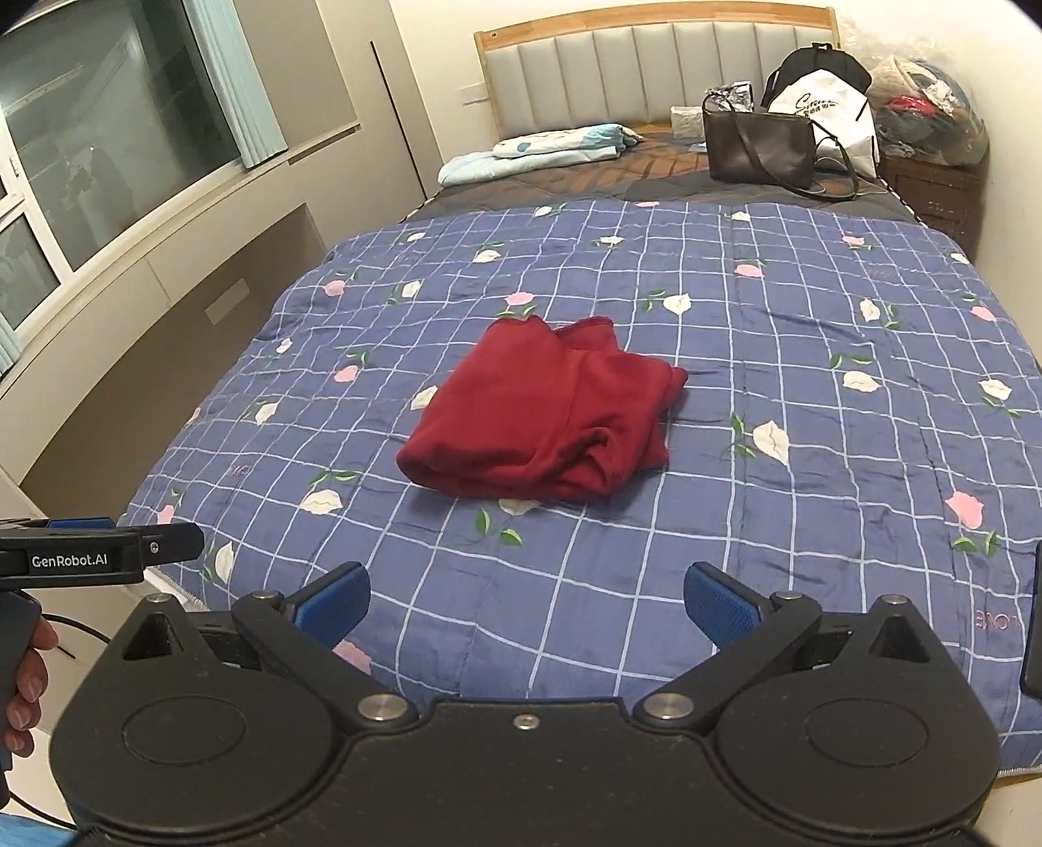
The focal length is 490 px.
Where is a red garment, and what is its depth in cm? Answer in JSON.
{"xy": [540, 413], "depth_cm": 50.8}
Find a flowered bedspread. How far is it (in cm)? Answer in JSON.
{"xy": [855, 427], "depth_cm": 44.7}
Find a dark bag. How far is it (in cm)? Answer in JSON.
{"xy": [757, 148], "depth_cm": 97.1}
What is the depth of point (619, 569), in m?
0.41
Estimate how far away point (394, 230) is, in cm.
113.3
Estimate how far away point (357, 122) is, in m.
1.65
